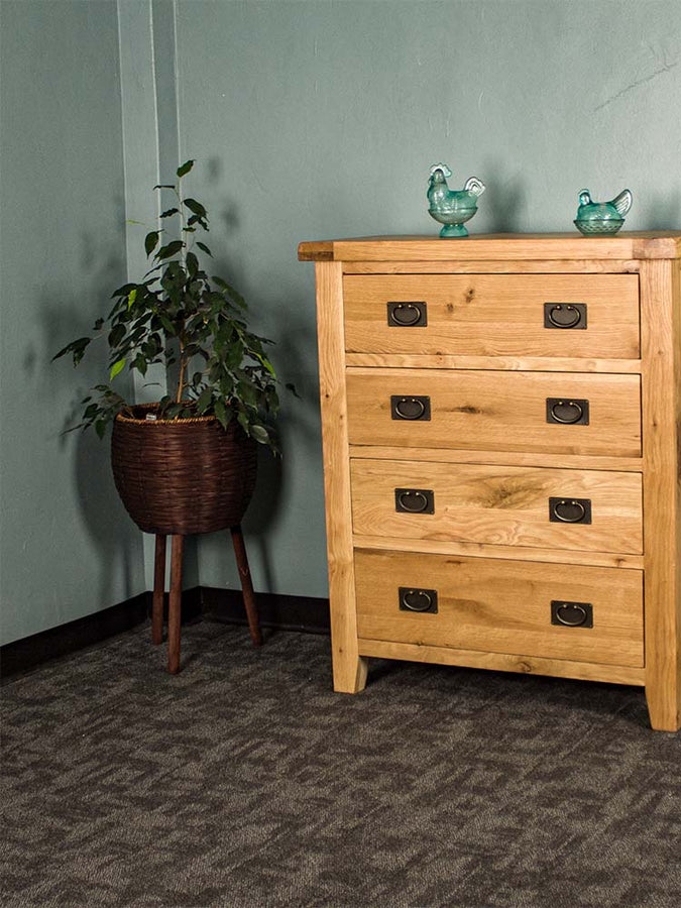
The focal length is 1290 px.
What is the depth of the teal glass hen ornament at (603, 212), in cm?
275.8
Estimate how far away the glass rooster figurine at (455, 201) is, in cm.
290.0
